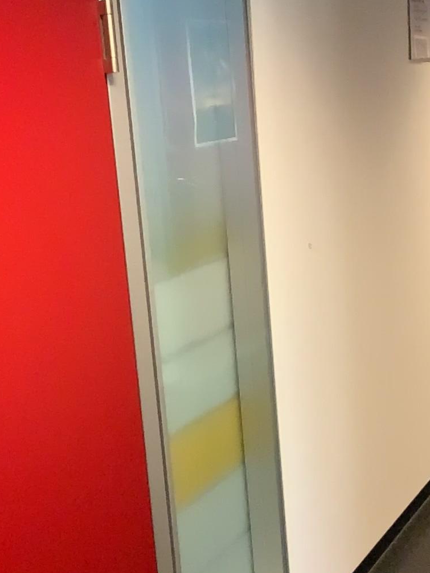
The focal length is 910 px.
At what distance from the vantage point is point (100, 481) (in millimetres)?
1625

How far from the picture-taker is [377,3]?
103 inches

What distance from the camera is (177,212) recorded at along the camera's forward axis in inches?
80.2

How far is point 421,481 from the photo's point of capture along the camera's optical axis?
3111mm

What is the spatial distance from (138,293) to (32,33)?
0.52 m

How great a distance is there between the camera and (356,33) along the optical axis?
2.50 m

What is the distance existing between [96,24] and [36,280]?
45 centimetres

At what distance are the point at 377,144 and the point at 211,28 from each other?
79cm

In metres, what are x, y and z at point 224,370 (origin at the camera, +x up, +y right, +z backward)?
(-0.20, 0.02, -2.15)

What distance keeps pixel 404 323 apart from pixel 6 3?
1.87 m

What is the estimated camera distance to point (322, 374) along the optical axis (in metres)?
2.39

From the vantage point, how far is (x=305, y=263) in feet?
7.45

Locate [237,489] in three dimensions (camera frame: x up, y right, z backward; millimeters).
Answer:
(-492, 53, -2204)

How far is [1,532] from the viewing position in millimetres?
1408

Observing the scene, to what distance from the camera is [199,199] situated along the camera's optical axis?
6.90 ft

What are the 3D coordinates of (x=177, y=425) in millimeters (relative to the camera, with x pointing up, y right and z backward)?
(-310, -84, -2020)
